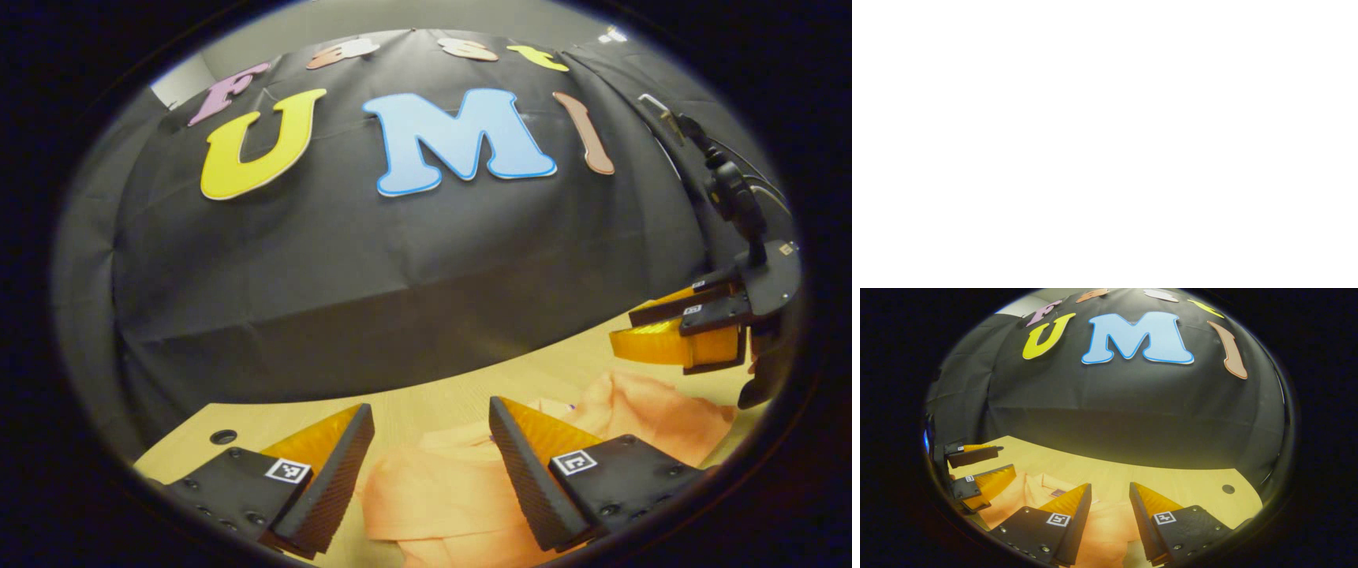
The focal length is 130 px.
> I want the one farther from the camera, point x=1077, y=458 or the small dark label near x=1058, y=492.
(A) the small dark label near x=1058, y=492
(B) point x=1077, y=458
B
> Point x=1110, y=431 or point x=1035, y=472: which one is nearer the camera?
(A) point x=1110, y=431
(B) point x=1035, y=472
B
> Which is further into the scene, point x=1161, y=371 or point x=1050, y=349?
(A) point x=1050, y=349
(B) point x=1161, y=371
A
> camera to point x=1075, y=405 distance pls
(A) 39 cm
(B) 19 cm
A
> Give me the depth of point x=1109, y=427.
(A) 79 cm
(B) 38 cm
(C) 166 cm
B
> Length of the straight line joining point x=1110, y=431 and the small dark label near x=1058, y=492?
(A) 43 cm
(B) 24 cm
B
